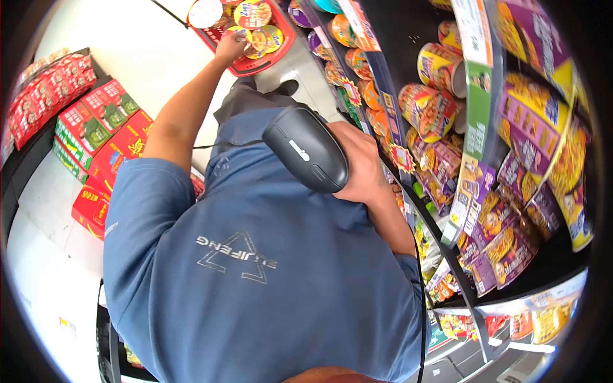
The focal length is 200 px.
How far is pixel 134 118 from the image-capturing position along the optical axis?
0.79m

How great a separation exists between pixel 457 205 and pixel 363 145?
31.1 cm

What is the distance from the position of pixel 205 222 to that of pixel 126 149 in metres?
1.02

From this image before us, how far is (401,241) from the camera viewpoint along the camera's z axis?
0.32 metres

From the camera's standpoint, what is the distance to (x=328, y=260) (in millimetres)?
187

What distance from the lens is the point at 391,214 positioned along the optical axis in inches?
11.46

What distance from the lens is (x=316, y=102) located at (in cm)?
117.0

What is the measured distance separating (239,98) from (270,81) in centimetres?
65.8

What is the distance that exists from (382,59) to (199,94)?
398 mm

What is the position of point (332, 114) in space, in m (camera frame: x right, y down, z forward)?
(0.216, -0.470, 1.219)

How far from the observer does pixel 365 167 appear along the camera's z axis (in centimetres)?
21.5

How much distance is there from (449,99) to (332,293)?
48.3cm

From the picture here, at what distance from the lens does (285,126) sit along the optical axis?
0.626 feet

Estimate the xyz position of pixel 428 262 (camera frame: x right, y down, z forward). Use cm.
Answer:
(84.1, 49.6, 100.4)

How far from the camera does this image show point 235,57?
0.37m

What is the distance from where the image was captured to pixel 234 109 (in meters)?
0.43

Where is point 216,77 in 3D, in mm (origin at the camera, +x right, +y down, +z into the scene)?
(-177, -231, 344)
